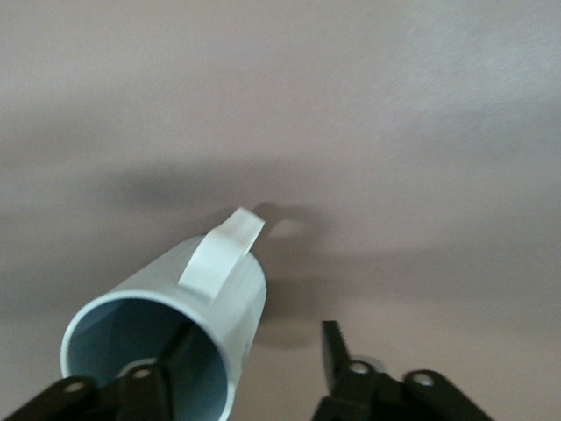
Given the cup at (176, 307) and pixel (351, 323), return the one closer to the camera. cup at (176, 307)
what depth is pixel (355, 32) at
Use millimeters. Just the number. 199
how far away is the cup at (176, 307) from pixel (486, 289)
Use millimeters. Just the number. 199
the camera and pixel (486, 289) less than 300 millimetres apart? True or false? True
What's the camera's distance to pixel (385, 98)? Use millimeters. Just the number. 205
